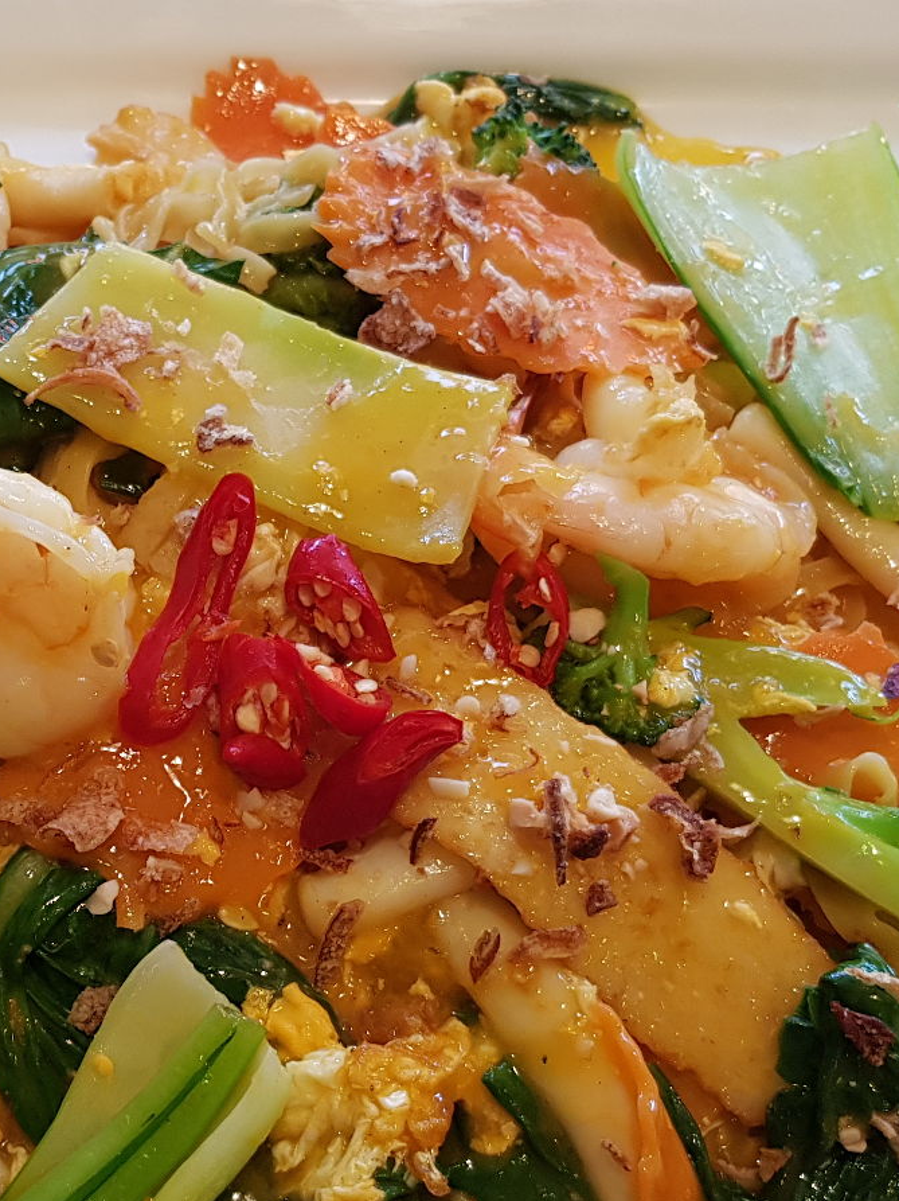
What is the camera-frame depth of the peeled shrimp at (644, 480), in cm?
28.4
